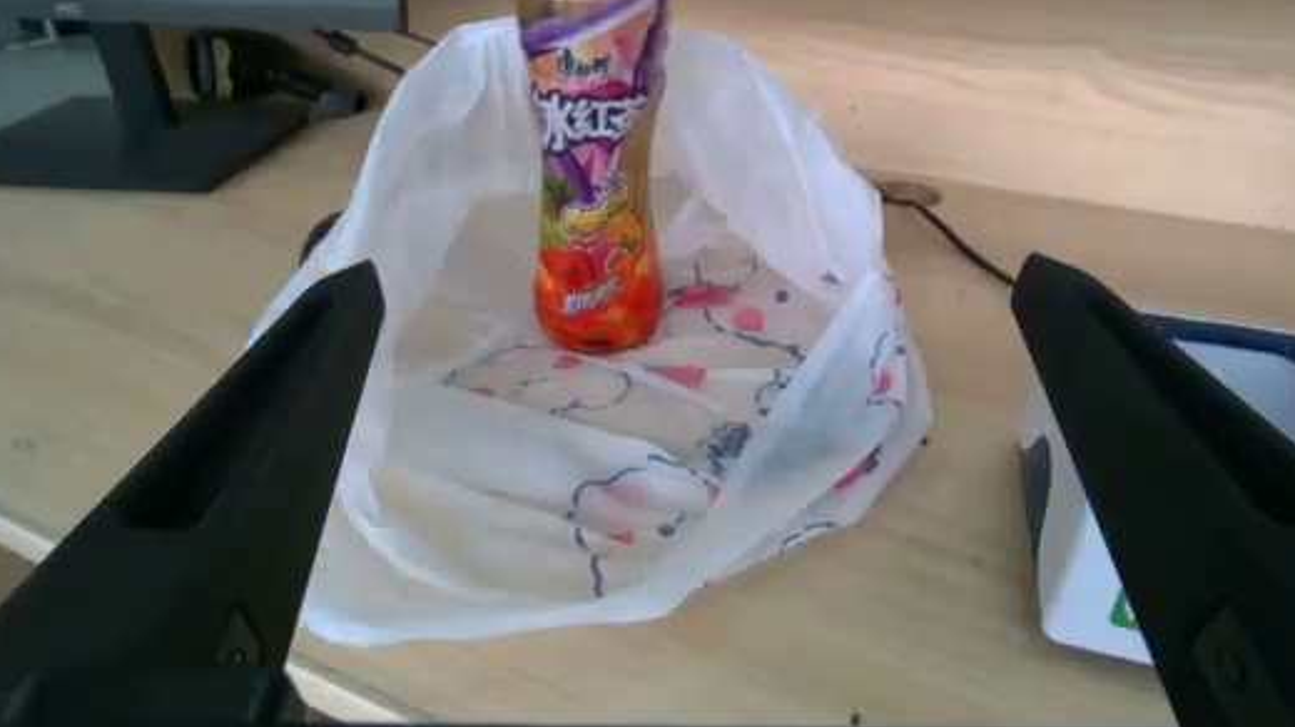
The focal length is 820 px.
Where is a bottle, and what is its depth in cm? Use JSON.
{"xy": [593, 18], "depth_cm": 32.5}
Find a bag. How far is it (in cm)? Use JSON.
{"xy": [566, 484], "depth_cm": 32.1}
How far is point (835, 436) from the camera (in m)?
0.330
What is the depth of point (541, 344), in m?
0.415
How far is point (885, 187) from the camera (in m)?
0.596
